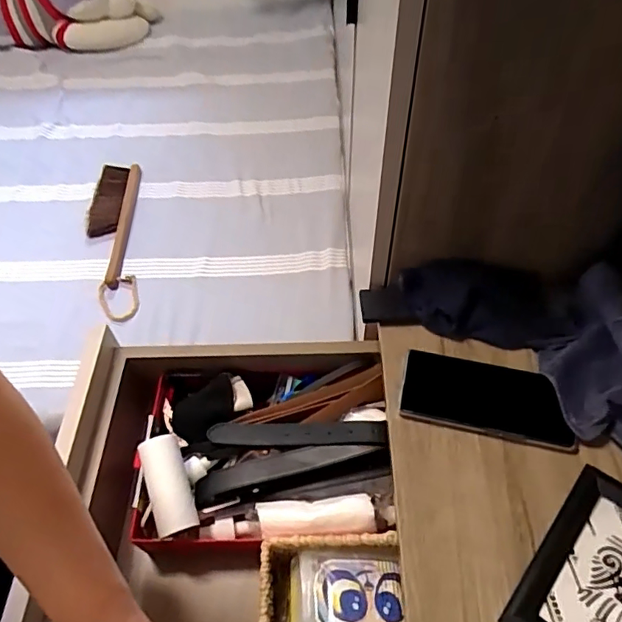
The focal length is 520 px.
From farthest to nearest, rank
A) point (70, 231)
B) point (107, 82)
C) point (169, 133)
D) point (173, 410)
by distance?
point (107, 82) > point (169, 133) > point (70, 231) > point (173, 410)

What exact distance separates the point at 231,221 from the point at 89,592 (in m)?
0.824

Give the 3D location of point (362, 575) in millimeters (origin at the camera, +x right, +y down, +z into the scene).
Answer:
(49, 251, 493)

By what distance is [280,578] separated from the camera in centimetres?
55.0

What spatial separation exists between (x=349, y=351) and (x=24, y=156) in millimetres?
1019

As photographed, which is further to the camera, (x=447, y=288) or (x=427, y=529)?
(x=447, y=288)

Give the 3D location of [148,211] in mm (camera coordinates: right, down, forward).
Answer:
(-356, -217, 1136)

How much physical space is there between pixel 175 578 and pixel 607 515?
435mm

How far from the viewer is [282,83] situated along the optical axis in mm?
1342

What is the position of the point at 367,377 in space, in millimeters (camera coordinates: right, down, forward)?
(66, 78, 609)

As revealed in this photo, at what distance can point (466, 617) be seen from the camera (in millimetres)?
406

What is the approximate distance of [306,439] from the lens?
568 millimetres

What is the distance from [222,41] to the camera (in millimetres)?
1465

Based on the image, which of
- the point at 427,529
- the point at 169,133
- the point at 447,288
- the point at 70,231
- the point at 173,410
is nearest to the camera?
the point at 427,529

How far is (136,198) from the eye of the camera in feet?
3.670

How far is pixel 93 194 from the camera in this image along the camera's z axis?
1.114m

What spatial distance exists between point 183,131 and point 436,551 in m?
1.068

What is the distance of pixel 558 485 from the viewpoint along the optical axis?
0.465m

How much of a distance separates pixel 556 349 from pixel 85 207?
3.126 feet

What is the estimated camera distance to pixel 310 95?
52.08 inches

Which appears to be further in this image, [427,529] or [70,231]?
[70,231]

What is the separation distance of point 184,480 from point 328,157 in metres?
0.807
